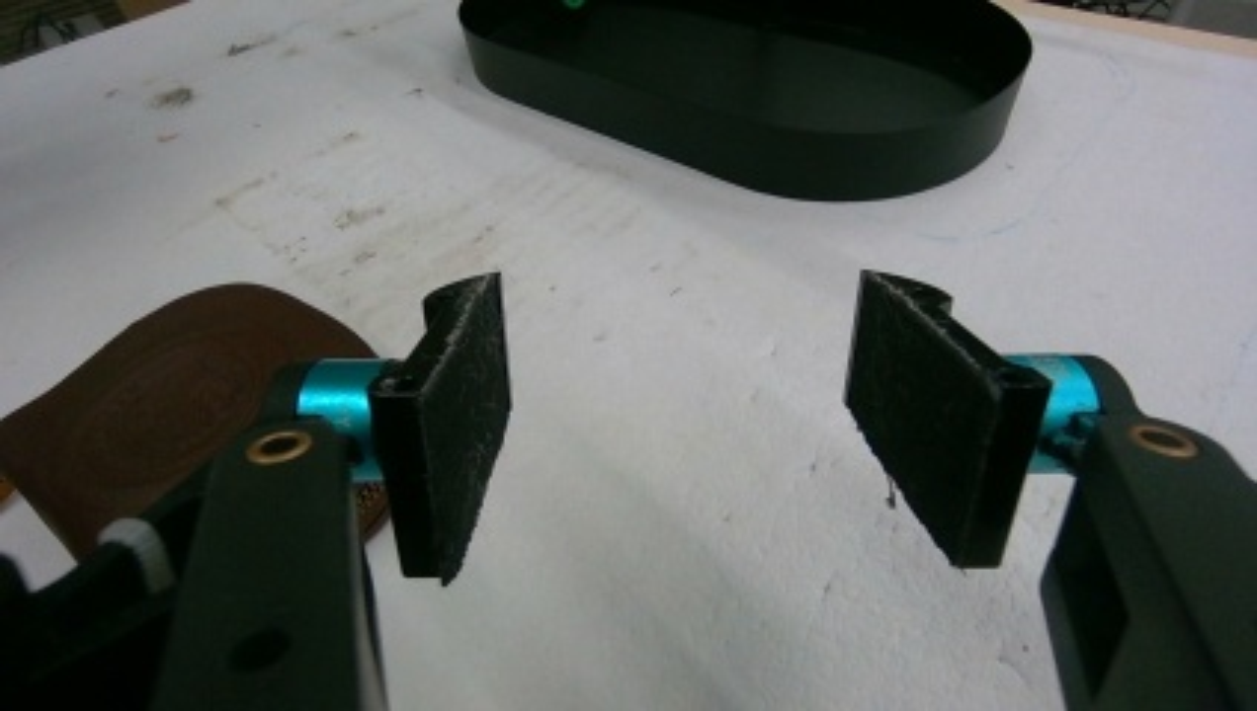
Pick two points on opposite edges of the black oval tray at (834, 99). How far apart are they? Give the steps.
Actual size ≈ 21.7 cm
Opposite edges: (520, 100), (1012, 100)
Apparent size = 1012 - 520 = 492 px
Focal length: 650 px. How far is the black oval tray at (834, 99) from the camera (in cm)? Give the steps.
Distance from the camera = focal length × actual size / apparent size = 650 × 21.7 / 492 = 28.7 cm
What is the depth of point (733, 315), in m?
0.214
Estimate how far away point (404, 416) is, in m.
0.074
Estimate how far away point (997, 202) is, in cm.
23.9
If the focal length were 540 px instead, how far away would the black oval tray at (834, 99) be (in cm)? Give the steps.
Distance from the camera = focal length × actual size / apparent size = 540 × 21.7 / 492 = 23.8 cm
